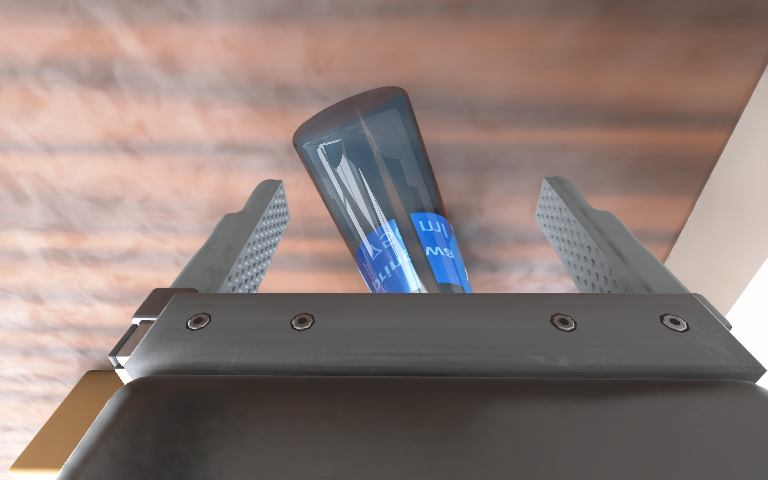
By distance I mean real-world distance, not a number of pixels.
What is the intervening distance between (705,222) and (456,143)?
1.789ft

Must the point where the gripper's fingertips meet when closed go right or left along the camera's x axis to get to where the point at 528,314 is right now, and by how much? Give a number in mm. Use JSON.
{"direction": "right", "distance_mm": 16}

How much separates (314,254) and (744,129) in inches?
23.43

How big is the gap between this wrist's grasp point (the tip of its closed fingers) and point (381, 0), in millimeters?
112

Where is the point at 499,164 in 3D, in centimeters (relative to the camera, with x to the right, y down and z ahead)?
(7.6, -5.0, 24.2)

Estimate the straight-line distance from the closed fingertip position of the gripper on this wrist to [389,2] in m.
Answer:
0.111

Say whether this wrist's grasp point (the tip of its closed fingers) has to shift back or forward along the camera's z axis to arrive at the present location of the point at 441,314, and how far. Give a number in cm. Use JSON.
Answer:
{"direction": "back", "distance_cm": 8.9}

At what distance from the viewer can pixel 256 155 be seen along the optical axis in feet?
0.799

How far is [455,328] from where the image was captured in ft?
0.230

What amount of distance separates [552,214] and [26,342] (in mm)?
484

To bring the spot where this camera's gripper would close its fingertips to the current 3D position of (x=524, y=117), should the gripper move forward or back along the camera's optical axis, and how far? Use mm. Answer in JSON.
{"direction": "forward", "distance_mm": 62}

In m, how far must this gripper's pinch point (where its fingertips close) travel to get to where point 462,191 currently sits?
0.102

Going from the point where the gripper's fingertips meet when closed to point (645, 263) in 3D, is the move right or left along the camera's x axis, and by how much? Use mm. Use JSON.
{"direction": "right", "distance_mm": 62}

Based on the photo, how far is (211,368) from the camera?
6.4cm

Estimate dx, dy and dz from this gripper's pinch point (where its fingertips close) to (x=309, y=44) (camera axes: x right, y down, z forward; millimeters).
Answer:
(-54, -91, 43)

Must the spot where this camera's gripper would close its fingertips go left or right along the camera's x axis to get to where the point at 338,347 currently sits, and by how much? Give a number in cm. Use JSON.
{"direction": "left", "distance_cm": 2.0}

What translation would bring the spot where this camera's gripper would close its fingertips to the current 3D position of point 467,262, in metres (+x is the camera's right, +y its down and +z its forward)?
(0.054, 0.036, 0.128)

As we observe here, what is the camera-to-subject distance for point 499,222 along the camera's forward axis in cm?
26.8

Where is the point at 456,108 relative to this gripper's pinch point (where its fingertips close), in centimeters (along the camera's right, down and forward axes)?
(3.2, -6.1, 6.0)

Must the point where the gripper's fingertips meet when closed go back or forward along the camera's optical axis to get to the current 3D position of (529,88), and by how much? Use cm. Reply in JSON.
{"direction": "forward", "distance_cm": 5.3}
